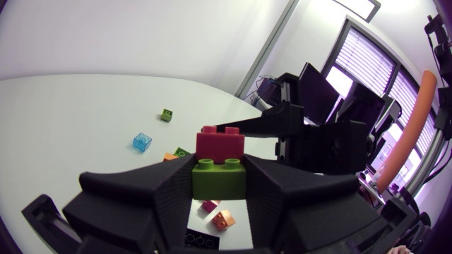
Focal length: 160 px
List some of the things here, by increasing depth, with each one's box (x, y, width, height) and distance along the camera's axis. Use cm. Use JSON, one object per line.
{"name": "orange toy brick", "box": [211, 210, 25, 21], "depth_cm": 23.3}
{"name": "translucent blue toy brick", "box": [133, 133, 19, 19], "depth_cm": 31.6}
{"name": "black computer monitor", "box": [299, 63, 40, 62], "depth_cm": 133.1}

